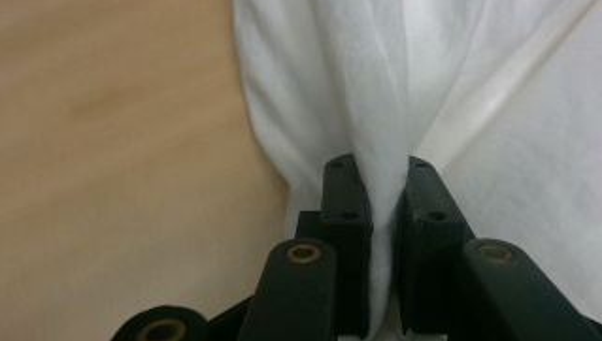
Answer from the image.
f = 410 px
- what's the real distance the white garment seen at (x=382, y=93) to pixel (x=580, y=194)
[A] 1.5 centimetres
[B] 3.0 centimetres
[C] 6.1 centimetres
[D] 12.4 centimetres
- C
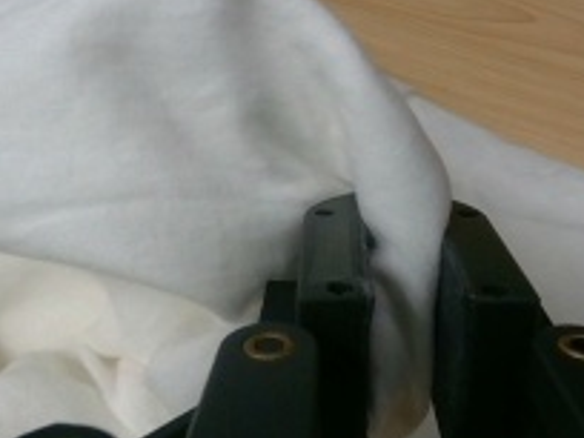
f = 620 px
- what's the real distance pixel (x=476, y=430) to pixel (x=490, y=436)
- 0.2 centimetres
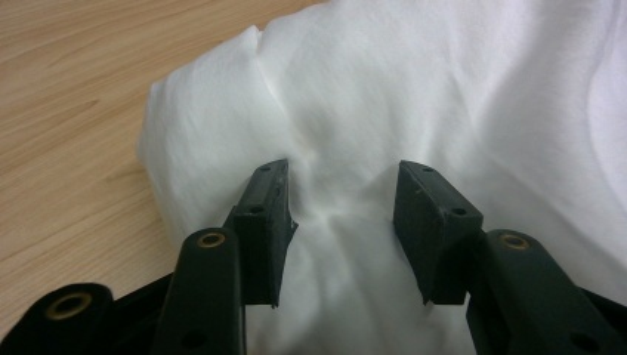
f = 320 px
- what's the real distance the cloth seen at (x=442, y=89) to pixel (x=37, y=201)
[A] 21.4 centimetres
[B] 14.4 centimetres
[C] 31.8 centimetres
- A
